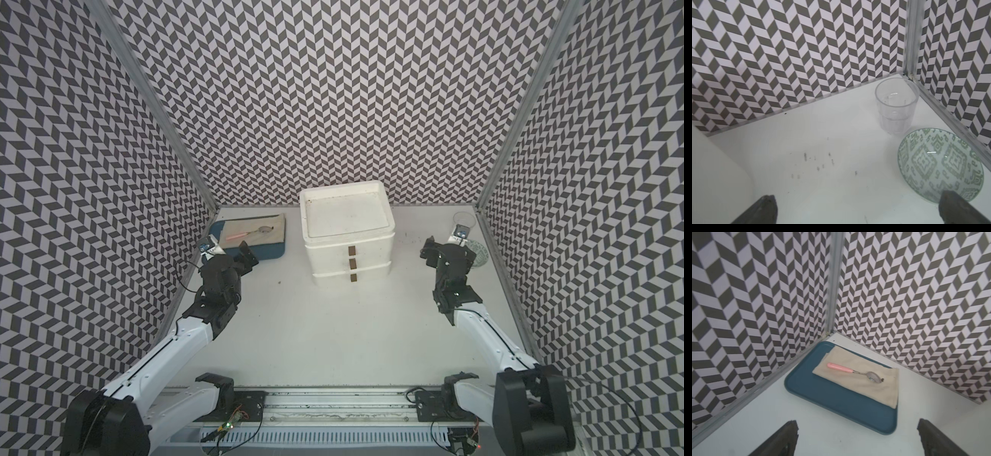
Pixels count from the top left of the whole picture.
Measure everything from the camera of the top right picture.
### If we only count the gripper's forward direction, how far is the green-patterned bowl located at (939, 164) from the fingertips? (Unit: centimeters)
Roughly 15.9 centimeters ahead of the tips.

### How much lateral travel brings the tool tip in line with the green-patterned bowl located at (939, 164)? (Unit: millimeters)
163 millimeters right.

